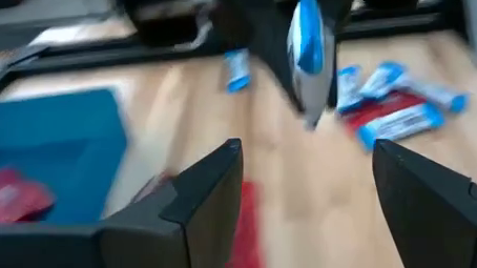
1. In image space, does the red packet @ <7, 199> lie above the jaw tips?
no
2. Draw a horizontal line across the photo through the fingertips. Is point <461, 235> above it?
no
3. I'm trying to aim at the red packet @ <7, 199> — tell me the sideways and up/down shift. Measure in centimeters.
left 29.1; down 16.6
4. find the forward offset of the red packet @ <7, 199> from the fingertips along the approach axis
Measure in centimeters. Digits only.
19.3
